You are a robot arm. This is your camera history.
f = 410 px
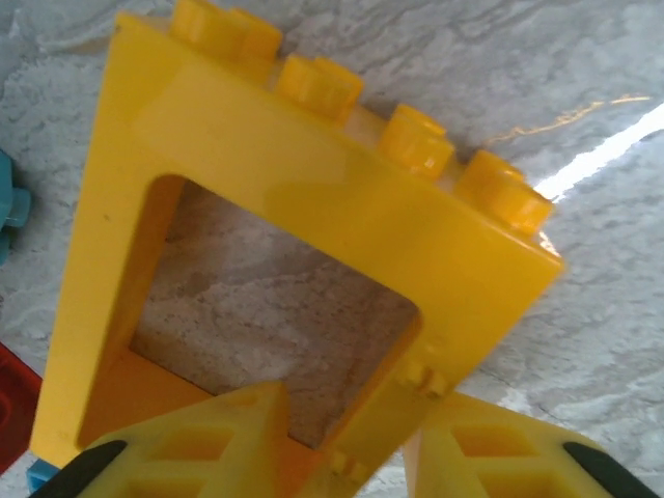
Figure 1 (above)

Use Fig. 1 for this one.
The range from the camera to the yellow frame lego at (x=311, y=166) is 52 mm.
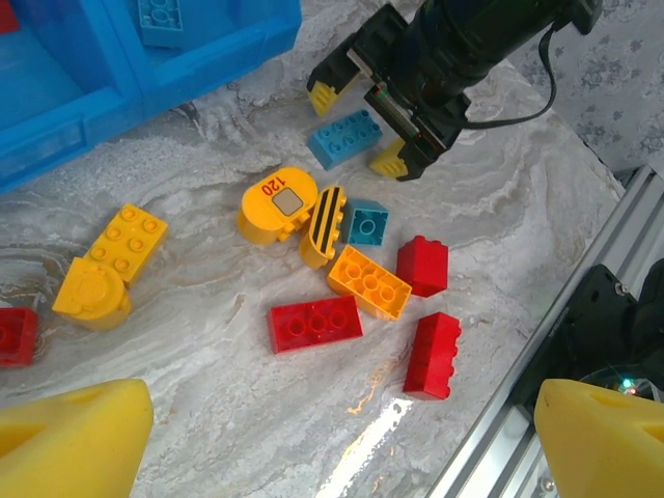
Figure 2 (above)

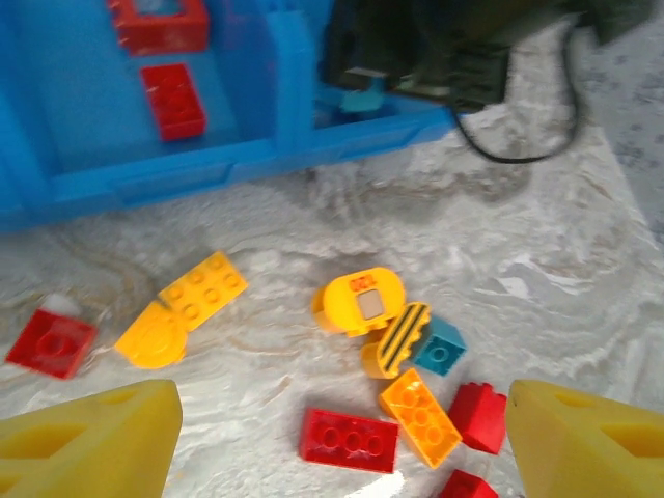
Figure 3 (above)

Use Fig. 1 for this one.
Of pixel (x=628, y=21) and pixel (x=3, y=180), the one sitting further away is pixel (x=3, y=180).
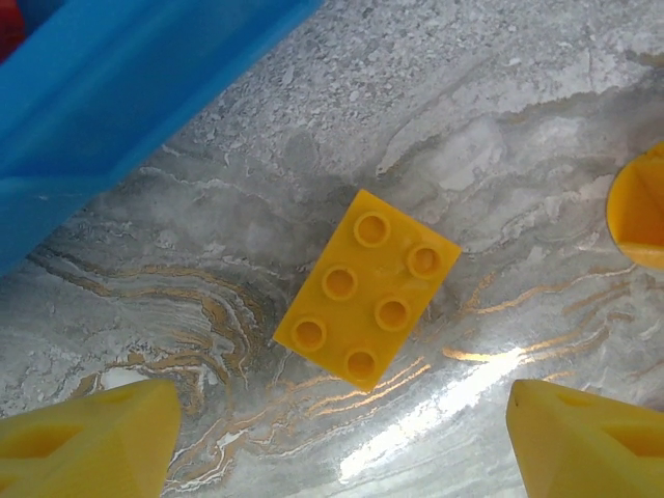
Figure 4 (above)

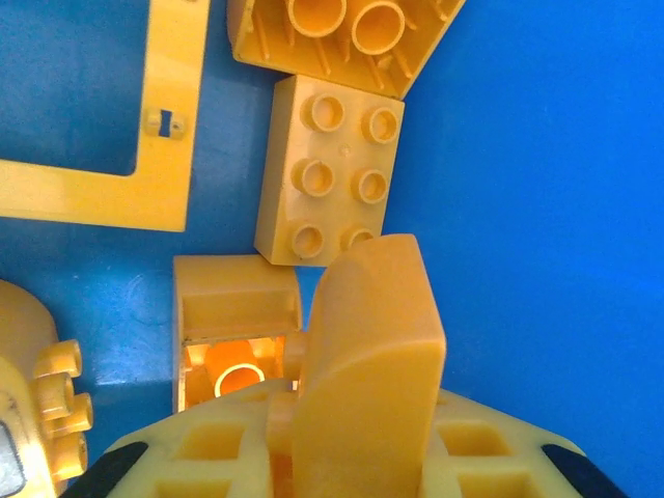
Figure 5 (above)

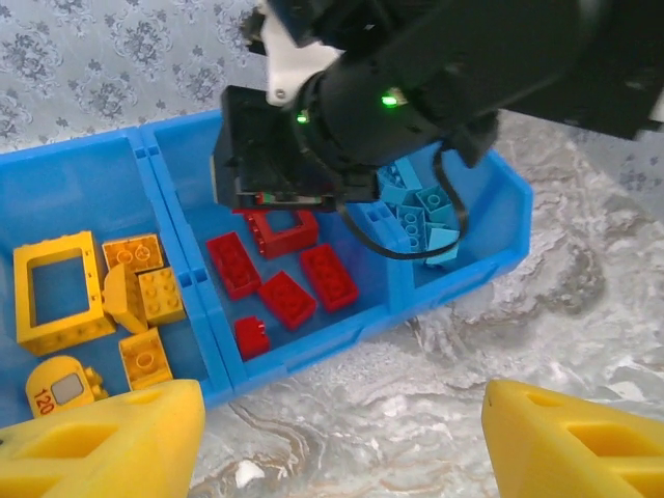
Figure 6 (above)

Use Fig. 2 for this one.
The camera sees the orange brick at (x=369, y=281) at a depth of 318 mm.
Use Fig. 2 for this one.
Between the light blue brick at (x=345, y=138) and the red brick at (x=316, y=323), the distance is 165 mm.
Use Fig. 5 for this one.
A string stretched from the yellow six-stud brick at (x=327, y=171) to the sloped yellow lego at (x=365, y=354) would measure 64 mm.
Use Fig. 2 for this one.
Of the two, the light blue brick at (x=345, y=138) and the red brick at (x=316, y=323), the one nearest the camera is the red brick.
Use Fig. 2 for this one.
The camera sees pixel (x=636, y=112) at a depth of 522 mm.
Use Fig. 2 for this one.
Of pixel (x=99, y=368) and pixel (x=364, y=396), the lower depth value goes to pixel (x=99, y=368).
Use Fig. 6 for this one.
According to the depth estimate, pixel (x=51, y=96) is 461 mm from the camera.
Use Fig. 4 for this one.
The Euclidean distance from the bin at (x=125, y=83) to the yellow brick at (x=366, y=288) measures 71 mm.
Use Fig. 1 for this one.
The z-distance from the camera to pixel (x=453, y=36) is 70 mm.
